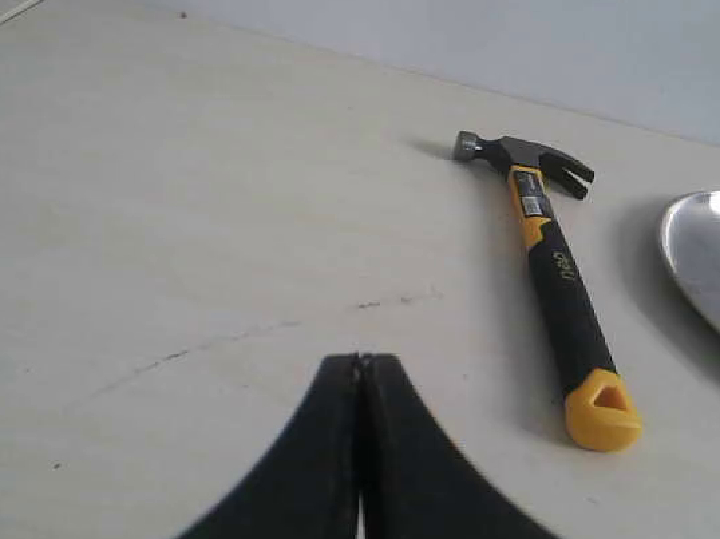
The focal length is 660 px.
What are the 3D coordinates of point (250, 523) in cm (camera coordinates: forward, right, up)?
(6.9, -1.1, -2.6)

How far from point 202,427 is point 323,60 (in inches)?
17.29

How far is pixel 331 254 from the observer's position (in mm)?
412

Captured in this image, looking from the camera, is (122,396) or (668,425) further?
(668,425)

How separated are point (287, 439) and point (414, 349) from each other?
11.05 inches

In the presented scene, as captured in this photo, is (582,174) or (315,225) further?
(582,174)

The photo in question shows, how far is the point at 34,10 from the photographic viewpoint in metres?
0.59

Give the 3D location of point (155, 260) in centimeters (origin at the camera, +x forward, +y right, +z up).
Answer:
(37.6, -11.6, 0.6)

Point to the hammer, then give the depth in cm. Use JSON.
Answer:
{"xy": [549, 269], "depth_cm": 40.6}

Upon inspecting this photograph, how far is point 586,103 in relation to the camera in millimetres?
665

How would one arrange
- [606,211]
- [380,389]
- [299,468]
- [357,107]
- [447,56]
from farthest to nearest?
[447,56], [357,107], [606,211], [380,389], [299,468]

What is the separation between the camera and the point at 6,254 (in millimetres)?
356

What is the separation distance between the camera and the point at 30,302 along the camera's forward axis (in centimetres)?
33.5

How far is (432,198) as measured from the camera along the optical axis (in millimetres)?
486

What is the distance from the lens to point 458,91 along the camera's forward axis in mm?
650

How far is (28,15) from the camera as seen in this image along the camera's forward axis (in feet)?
1.92

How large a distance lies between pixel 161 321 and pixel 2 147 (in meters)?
0.19

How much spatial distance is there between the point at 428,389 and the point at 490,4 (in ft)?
1.38
